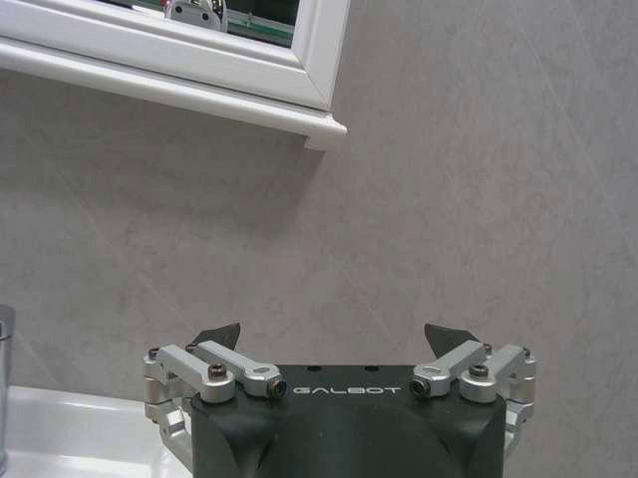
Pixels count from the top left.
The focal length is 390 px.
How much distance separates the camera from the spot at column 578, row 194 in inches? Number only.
21.0

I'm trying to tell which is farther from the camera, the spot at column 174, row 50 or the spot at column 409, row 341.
spot at column 409, row 341

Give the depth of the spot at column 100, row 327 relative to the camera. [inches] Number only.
19.0

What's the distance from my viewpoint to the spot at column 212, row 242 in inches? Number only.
19.2

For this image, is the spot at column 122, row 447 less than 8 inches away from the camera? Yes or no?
no

